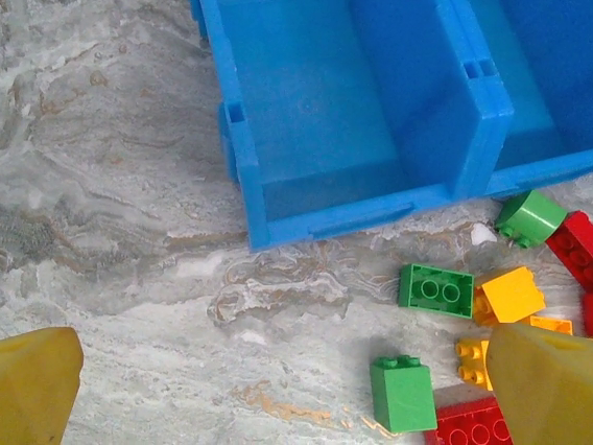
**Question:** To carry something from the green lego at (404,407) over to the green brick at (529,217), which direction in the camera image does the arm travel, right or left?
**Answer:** Right

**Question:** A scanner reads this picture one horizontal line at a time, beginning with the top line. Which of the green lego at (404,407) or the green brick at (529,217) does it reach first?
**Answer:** The green brick

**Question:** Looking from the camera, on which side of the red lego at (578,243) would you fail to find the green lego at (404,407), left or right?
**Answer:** Right

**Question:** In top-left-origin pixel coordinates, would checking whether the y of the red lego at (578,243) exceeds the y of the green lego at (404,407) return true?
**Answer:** No

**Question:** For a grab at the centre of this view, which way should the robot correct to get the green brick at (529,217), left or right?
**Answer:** Right

